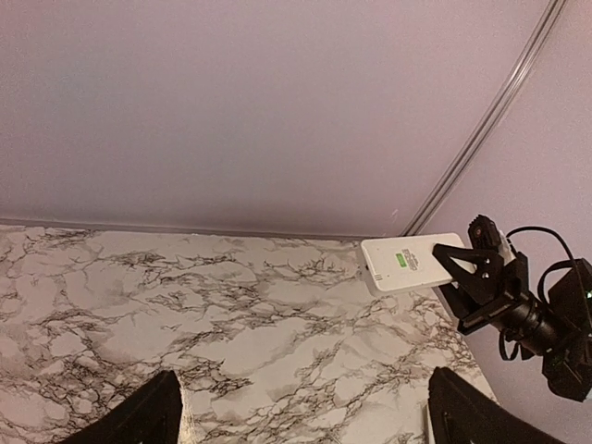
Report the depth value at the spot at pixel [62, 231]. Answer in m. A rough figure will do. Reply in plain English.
From the lens, the spot at pixel [62, 231] is about 0.48 metres away.
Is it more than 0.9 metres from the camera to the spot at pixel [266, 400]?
no
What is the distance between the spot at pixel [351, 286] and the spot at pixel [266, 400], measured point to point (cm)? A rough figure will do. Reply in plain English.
distance from the spot at pixel [351, 286] to the spot at pixel [266, 400] is roughly 34 centimetres
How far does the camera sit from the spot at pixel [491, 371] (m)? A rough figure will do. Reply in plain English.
From the lens, the spot at pixel [491, 371] is about 0.63 metres away.
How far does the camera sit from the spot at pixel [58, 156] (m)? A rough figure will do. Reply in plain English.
From the lens, the spot at pixel [58, 156] is about 0.42 metres away.
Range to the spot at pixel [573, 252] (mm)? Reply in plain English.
Measured from the camera, the spot at pixel [573, 252] is 505 millimetres away.
